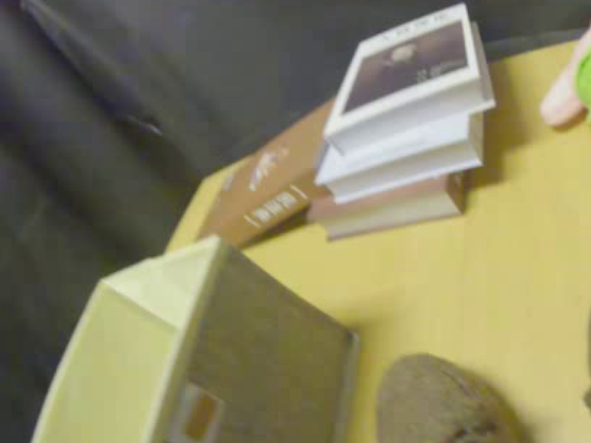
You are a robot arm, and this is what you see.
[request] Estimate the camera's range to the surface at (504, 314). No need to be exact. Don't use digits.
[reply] Three hundred twenty millimetres
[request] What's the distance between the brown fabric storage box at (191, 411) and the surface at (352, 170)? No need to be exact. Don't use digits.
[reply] Three hundred thirteen millimetres
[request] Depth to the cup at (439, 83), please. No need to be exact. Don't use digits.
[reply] Not in this picture
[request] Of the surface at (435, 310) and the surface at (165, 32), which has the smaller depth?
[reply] The surface at (435, 310)
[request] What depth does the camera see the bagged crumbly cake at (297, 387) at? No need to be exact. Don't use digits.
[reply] Not visible
